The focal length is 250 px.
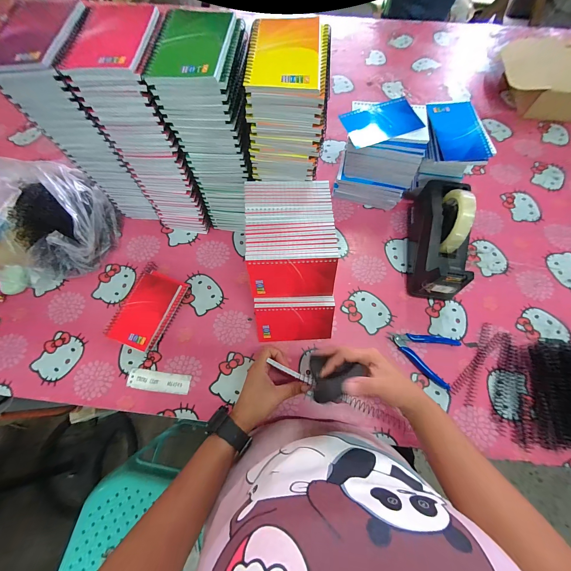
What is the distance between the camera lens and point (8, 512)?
97.8 cm

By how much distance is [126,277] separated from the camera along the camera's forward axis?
500mm

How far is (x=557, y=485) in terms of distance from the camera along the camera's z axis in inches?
40.98

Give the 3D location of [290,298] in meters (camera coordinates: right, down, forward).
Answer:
(0.008, 0.021, 0.413)

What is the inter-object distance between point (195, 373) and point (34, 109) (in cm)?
43.9

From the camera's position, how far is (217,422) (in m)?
0.34

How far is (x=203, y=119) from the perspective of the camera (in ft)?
1.05

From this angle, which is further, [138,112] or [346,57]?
[346,57]

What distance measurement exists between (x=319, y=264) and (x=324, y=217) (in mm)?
73

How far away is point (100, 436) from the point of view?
1.13 metres

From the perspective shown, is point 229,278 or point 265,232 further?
point 229,278

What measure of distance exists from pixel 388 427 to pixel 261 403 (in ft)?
0.71

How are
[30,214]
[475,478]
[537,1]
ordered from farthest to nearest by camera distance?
[537,1], [30,214], [475,478]

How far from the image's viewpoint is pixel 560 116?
26.43 inches

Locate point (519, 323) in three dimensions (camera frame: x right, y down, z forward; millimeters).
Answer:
(432, 70, 458)

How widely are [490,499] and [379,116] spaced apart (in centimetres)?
56.0

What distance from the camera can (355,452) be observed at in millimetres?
283

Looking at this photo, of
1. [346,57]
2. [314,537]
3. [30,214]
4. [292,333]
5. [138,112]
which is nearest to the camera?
[314,537]

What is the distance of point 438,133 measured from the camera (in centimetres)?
43.7

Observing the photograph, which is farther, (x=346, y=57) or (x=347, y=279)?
(x=346, y=57)

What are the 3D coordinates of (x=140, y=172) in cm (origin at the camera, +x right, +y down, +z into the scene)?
(-23.7, -18.4, 41.1)

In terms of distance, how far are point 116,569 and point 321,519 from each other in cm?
23.3

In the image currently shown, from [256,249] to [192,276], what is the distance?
0.20m
